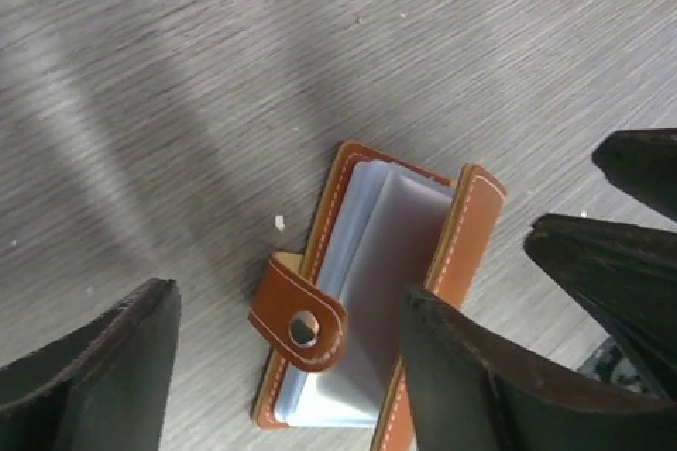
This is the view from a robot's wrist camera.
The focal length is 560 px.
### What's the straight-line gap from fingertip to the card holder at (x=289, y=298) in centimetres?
1.5 cm

